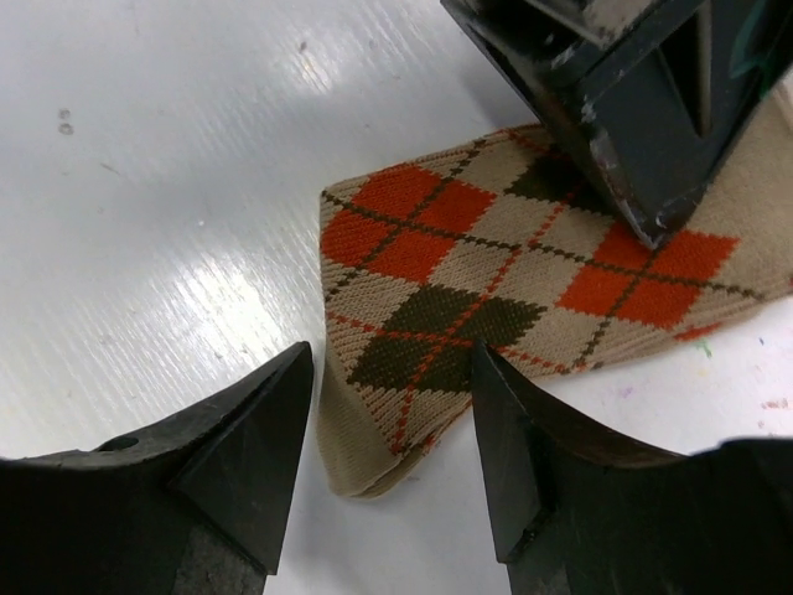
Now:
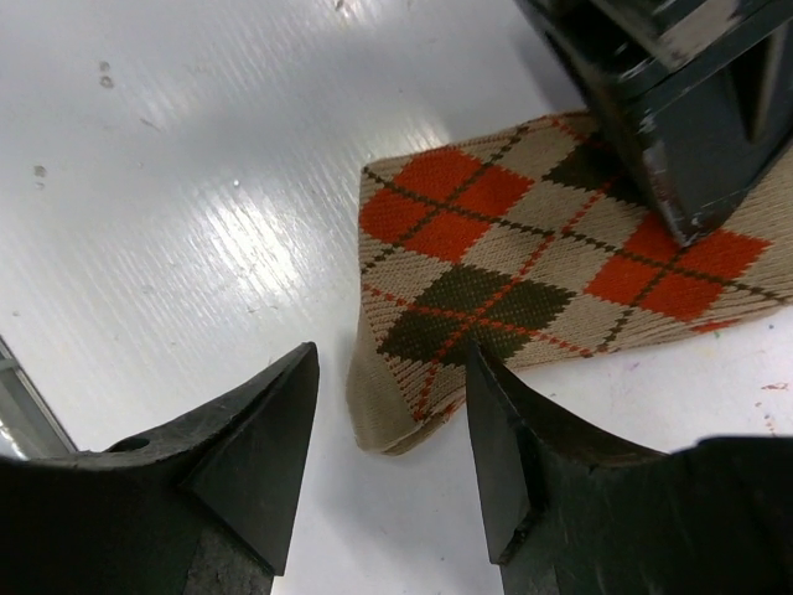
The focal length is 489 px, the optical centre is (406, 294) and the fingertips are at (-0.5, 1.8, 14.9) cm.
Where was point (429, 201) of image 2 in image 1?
[390, 220]
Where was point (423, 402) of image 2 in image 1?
[400, 433]
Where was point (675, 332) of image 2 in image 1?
[658, 342]
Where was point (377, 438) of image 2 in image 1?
[352, 478]
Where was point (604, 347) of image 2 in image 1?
[581, 362]
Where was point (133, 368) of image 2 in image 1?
[87, 427]
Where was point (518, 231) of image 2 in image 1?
[484, 246]
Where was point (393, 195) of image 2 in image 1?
[352, 216]
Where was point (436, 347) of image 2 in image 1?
[410, 373]
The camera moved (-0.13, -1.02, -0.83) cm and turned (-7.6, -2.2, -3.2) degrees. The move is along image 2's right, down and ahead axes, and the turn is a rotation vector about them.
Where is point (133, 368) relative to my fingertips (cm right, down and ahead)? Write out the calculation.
In image 1: (87, 427)
Lens distortion: small
With the camera's turn undone = (87, 427) rotated by (7.6, 2.2, 3.2) degrees = (115, 341)
Disparity in y = 341 - 368 = -27 px
Pixels from centre = 341 - 294 = 47 px
Depth = (focal length × move down - pixels from centre × move ahead) / disparity = (489 × (-1.02) - 47 × (-0.83)) / (-27) = (-498.78 - (-39.01)) / (-27) = -459.77 / (-27) = 17.0 cm
Right of the camera = (x - centre x) × depth / focal length = (133 - 406) × 17.0 / 489 = -9.5 cm
Down from the camera = (y - centre y) × depth / focal length = (368 - 294) × 17.0 / 489 = 2.6 cm
Offset = (right, down, depth) - fingertips = (-9.5, 2.6, 17.0) - (-0.5, 1.8, 14.9) = (-9.0, 0.8, 2.1) cm
Between the fingers? no
